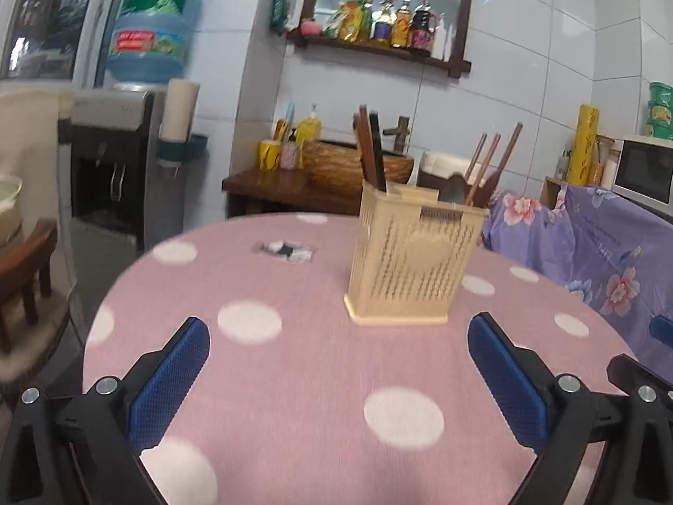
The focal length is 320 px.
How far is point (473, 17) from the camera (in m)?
1.11
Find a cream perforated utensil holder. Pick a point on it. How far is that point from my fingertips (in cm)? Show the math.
Where the fingertips would meet: at (338, 310), depth ~ 13.1 cm
Cream perforated utensil holder: at (415, 246), depth ~ 33.6 cm
Forward = object depth - fingertip depth = 33.6 - 13.1 = 20.5 cm
Right of the fingertips ~ 8.2 cm
Down from the fingertips ~ -1.3 cm
Distance = sqrt(forward**2 + right**2 + down**2) = sqrt(20.5**2 + 8.2**2 + (-1.3)**2) = 22.1 cm
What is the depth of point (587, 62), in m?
1.08
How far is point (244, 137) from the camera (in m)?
1.05
